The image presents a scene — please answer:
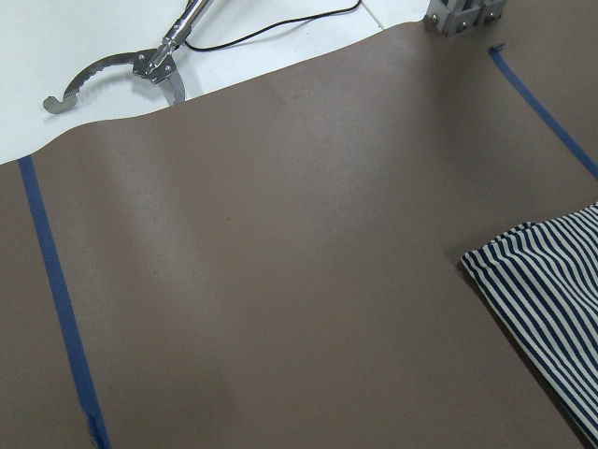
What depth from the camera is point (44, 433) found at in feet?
0.823

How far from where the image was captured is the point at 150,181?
32.6 centimetres

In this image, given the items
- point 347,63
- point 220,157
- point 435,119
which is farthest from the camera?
point 347,63

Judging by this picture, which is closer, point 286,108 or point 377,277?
point 377,277

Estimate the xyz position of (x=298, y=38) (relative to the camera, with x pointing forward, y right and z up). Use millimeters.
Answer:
(548, -1, 237)

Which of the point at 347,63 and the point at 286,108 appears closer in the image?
the point at 286,108

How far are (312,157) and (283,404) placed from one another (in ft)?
0.591

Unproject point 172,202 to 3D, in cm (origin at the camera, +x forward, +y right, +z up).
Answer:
(31.9, -9.3, 1.8)

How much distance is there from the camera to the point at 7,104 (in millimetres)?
484

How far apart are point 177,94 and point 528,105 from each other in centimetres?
34.8

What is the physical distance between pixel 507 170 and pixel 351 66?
15.8 cm

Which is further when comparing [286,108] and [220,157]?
[286,108]

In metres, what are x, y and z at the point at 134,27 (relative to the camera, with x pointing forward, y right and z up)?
(0.542, -0.207, 0.249)

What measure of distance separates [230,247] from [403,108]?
186 mm

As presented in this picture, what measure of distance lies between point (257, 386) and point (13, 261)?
7.38 inches

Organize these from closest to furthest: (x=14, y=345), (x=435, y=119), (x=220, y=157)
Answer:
(x=14, y=345)
(x=220, y=157)
(x=435, y=119)

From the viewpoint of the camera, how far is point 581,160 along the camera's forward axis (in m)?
0.347

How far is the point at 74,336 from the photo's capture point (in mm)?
275

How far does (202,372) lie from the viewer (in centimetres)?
26.8

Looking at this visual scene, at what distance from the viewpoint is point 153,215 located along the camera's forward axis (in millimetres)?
314

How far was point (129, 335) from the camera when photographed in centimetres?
27.6

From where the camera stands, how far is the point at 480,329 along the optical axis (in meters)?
0.286
